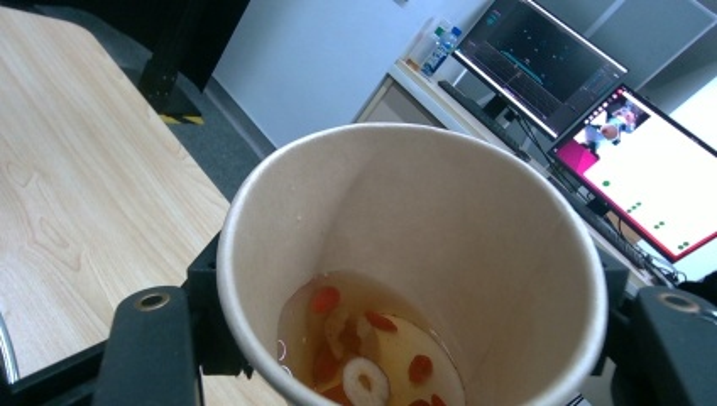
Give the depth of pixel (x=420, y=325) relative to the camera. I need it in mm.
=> Approx. 126 mm
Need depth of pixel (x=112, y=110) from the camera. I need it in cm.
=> Approx. 46.3 cm
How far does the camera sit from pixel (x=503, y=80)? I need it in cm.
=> Approx. 157.6 cm
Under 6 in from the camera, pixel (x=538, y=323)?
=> Yes
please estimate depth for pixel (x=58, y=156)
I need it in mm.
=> Approx. 369 mm
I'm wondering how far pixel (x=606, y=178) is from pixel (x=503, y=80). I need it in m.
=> Approx. 0.571 m
